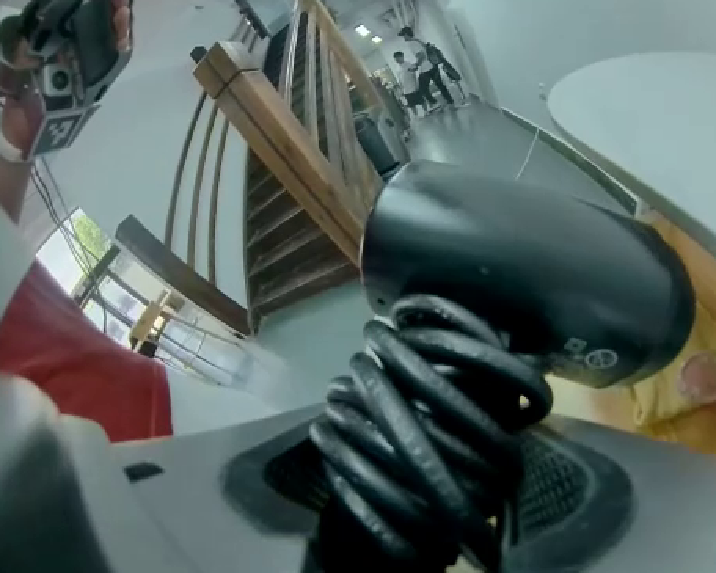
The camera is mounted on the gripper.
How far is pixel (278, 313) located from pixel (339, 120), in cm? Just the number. 162.4
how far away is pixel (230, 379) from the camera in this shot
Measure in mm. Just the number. 2056
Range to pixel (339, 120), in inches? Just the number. 62.4
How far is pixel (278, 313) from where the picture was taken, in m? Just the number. 2.091
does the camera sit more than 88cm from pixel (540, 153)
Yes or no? Yes
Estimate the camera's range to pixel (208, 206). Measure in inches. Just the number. 79.5
